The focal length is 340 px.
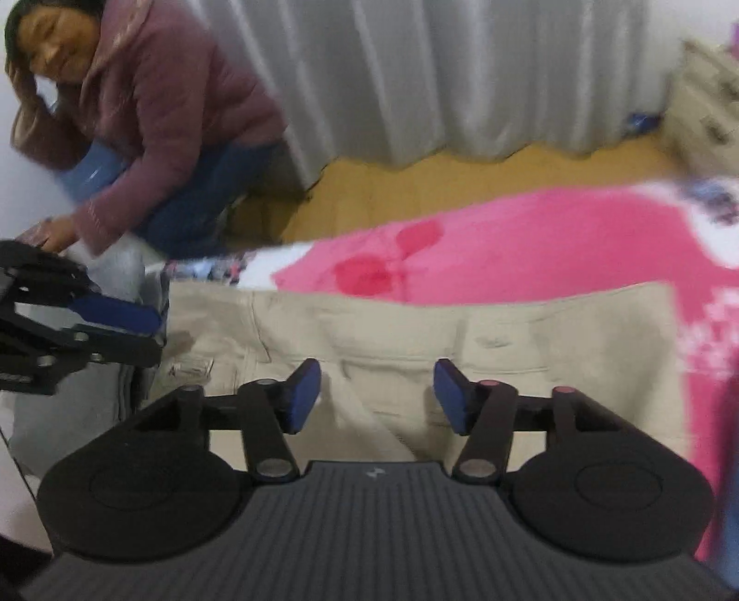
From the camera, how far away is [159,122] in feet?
1.395

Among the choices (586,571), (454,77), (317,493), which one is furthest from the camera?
(454,77)

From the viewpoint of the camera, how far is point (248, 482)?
56mm

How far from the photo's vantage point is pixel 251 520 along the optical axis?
0.151 ft

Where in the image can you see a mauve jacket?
(153,105)

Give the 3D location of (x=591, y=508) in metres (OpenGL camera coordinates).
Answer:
(0.038, -0.035, -0.044)

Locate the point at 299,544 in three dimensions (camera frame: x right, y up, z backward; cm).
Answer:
(-1.2, -3.5, -4.2)

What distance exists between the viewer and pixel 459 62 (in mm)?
742

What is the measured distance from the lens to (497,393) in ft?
0.302

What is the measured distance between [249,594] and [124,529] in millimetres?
26

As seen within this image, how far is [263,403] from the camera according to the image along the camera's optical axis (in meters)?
0.084

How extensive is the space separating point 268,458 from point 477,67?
102.8 cm

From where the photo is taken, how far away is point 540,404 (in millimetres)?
84

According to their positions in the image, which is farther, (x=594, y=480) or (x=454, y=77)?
(x=454, y=77)

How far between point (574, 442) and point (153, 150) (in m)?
0.646

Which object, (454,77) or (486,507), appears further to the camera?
(454,77)

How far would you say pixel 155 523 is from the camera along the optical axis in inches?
1.60
